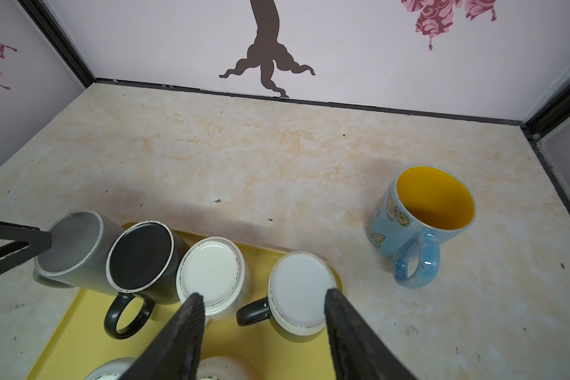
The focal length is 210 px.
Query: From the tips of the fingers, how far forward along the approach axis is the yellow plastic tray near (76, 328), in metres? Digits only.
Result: 0.121
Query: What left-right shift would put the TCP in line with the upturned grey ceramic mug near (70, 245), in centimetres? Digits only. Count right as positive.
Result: -22.2
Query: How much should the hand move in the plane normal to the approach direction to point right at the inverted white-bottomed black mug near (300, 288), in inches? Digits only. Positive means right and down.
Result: (+1.5, +3.9)
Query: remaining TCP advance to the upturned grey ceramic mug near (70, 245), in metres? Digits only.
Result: 0.130
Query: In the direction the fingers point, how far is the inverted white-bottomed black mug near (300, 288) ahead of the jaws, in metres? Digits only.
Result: 0.083
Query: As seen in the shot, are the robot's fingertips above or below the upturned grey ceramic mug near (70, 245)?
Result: below
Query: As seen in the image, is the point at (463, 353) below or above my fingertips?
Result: below
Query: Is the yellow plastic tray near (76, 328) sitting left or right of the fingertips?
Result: left
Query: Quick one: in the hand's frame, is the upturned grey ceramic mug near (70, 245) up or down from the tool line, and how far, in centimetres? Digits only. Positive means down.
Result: +8.9
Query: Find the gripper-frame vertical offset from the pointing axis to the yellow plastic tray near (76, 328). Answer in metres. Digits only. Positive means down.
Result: +0.223
